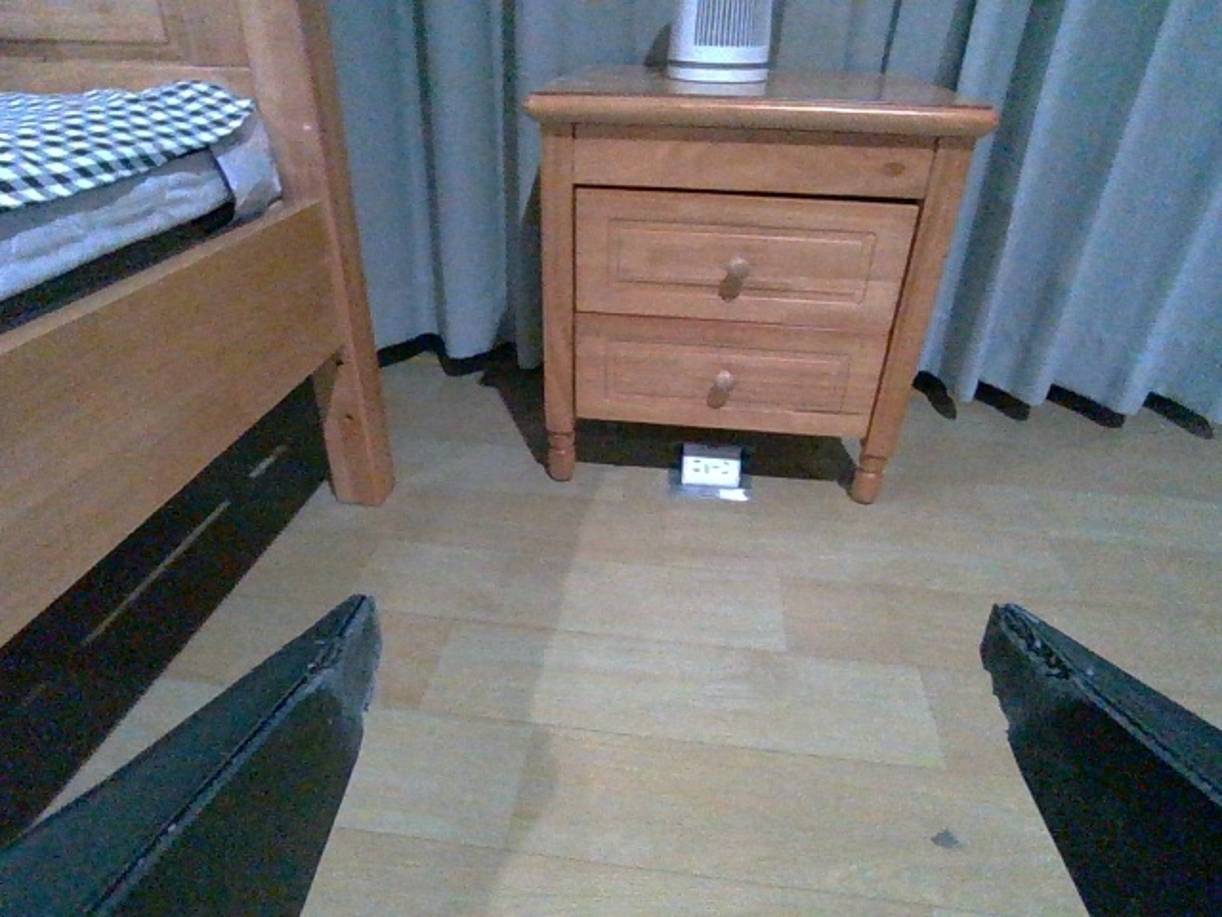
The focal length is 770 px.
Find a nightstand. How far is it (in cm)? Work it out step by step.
Pixel: (749, 237)
Edge pixels: (544, 264), (934, 293)
Size in pixels = sqrt((934 - 544)^2 + (293 - 264)^2) = 391 px
Real size ≈ 43.9 cm
Distance from the camera = focal length * real size / size in pixels = 770 * 43.9 / 391 = 86.5 cm
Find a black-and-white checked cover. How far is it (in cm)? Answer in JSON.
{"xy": [65, 144], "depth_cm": 54.0}
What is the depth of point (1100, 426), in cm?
122.4
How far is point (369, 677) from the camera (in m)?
0.100
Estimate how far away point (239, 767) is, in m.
0.070
